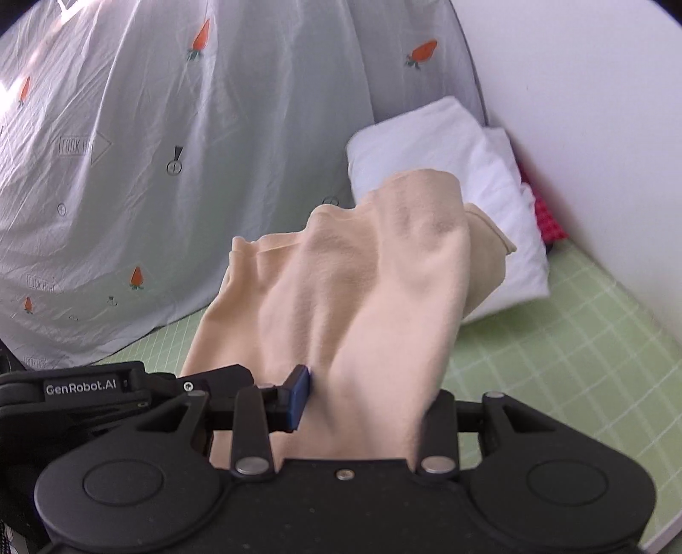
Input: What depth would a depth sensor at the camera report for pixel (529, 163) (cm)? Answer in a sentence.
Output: I'd say 40.1 cm.
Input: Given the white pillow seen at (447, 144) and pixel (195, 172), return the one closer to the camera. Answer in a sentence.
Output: The closer one is the white pillow seen at (447, 144).
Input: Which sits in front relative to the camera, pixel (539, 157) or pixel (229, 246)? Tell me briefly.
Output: Should be pixel (539, 157).
